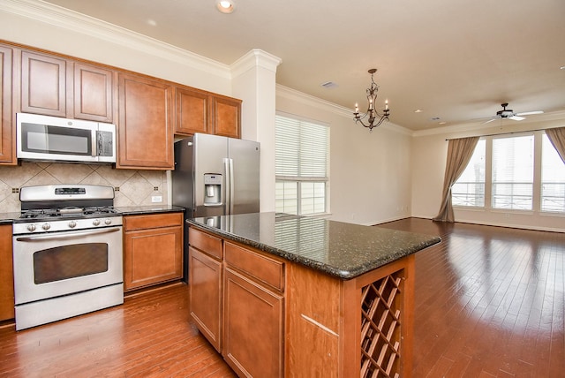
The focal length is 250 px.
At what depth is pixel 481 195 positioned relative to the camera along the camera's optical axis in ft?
24.0

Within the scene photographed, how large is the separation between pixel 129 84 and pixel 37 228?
1.67 meters

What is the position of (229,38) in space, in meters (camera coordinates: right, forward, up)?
(-0.64, 3.10, 1.84)

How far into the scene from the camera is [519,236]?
18.9ft

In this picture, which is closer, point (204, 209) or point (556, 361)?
point (556, 361)

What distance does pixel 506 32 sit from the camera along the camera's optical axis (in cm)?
292

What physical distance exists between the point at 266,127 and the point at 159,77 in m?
1.51

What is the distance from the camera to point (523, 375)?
1635mm

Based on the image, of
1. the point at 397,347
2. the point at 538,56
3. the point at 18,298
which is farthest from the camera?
the point at 538,56

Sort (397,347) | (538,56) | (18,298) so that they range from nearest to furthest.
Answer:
(397,347)
(18,298)
(538,56)

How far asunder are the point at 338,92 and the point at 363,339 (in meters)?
4.61

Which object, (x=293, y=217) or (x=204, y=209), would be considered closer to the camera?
(x=293, y=217)

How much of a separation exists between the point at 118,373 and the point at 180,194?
191 centimetres

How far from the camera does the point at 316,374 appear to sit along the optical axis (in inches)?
41.6

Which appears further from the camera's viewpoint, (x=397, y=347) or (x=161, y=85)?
(x=161, y=85)

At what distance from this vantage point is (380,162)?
718 centimetres

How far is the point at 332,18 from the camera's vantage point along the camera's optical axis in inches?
108

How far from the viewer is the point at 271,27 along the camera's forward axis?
9.46 ft

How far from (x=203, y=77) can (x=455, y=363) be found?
4131 mm

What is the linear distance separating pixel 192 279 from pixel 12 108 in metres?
2.21

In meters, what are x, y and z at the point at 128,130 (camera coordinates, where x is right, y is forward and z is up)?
(-1.70, 2.81, 0.65)

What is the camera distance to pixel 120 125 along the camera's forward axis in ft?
9.05

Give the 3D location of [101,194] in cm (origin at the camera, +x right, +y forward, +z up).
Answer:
(-206, 289, -7)
